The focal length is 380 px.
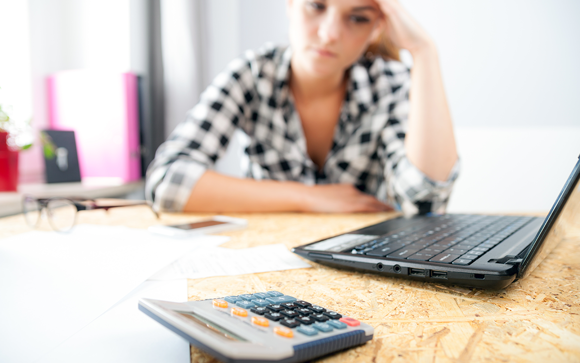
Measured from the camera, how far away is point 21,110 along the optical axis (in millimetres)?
1573

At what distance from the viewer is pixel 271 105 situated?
121cm

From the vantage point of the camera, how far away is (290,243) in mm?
605

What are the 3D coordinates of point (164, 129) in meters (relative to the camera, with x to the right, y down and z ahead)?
(-0.67, -0.28, 2.06)

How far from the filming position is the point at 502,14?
2068 millimetres

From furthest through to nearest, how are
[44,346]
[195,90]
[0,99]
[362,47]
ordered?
[195,90]
[0,99]
[362,47]
[44,346]

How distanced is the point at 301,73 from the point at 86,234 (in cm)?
78

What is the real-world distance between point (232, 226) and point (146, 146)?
4.73 feet

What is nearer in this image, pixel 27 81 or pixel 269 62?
pixel 269 62

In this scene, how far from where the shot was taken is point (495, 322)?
31 centimetres

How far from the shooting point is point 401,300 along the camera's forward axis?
0.36m

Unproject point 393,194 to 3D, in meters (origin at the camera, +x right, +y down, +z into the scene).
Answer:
(0.28, 0.03, 1.03)

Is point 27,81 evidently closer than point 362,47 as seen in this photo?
No

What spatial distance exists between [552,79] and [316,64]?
5.65 ft

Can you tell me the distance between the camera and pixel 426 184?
0.92m

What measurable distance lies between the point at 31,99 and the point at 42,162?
0.89 feet

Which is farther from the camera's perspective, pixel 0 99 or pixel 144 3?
pixel 144 3

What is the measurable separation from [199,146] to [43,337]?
813 mm

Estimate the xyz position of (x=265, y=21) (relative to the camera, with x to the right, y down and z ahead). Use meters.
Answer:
(-0.14, -0.91, 2.19)

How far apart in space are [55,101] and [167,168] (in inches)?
41.9

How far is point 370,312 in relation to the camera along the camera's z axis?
330 mm

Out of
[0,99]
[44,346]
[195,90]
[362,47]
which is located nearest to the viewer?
[44,346]

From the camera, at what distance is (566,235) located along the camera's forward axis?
0.64 m
